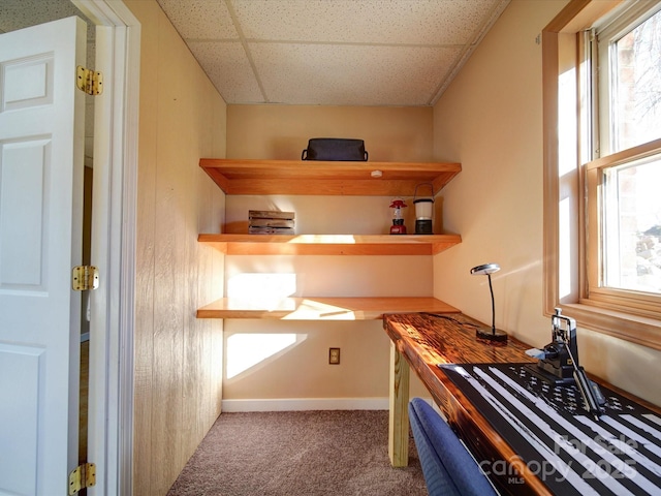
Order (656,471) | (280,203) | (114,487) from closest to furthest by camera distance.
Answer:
1. (656,471)
2. (114,487)
3. (280,203)

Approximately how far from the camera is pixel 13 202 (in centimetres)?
103

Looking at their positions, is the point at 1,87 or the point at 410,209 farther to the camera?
the point at 410,209

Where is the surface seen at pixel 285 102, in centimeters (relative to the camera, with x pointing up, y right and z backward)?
(107, -33, -202)

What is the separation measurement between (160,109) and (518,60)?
5.20 feet

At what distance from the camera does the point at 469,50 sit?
149 cm

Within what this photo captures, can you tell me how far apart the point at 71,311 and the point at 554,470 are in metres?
1.44

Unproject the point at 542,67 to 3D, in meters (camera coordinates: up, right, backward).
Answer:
(0.68, 0.80, -1.03)

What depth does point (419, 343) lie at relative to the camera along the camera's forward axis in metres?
1.14

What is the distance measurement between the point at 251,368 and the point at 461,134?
213cm

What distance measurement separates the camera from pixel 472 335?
1.24m

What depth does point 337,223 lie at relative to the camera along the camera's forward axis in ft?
6.74

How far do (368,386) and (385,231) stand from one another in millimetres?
1171

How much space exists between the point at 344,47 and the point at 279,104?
0.73 m

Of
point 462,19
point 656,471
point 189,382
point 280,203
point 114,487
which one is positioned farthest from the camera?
point 280,203

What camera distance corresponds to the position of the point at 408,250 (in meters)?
2.04

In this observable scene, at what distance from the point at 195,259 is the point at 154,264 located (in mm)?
390

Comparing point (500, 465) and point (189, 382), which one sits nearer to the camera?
point (500, 465)

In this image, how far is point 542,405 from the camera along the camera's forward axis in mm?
686

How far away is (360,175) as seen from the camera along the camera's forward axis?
71.7 inches

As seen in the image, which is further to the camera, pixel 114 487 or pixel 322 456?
pixel 322 456

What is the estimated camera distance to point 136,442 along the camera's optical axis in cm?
111

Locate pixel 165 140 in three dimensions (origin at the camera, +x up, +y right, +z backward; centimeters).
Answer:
(51, -78, -129)
